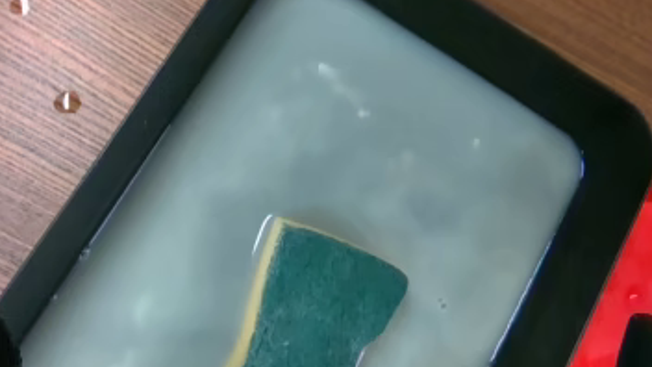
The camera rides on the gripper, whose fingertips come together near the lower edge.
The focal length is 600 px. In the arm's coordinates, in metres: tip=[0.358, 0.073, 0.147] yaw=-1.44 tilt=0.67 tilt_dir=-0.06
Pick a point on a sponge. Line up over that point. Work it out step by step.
Sponge: at (328, 291)
Where the gripper would land: (262, 297)
Error right in the picture ≈ 0.024 m
Error up in the picture ≈ 0.002 m
Picture right, in the arm's axes = (cos(yaw), sin(yaw)) = (cos(-1.44), sin(-1.44)) = (0.130, -0.991)
Picture up, in the arm's axes = (-sin(yaw), cos(yaw)) = (0.991, 0.130)
Move = error right × picture right + error up × picture up = 0.024 × (0.130, -0.991) + 0.002 × (0.991, 0.130) = (0.005, -0.024) m
Goal = tip + move = (0.358, 0.073) + (0.005, -0.024) = (0.363, 0.049) m
Distance to move = √(0.005² + (-0.024)²) = 0.025 m
Lined up already (within 0.02 m)? 0.025 ≥ 0.02, so no
